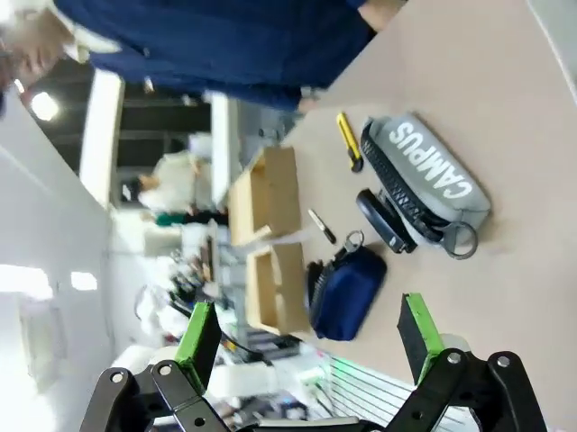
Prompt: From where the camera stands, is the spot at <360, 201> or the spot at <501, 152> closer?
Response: spot at <501, 152>

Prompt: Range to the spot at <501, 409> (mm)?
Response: 70

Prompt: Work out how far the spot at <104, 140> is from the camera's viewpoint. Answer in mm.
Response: 4510

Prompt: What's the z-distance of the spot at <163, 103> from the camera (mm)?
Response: 4952

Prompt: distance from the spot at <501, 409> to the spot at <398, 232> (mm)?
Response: 393

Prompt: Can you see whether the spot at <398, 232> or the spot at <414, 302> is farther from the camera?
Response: spot at <398, 232>

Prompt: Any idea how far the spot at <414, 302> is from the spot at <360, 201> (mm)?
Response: 382

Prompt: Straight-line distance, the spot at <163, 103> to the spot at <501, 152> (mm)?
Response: 5526

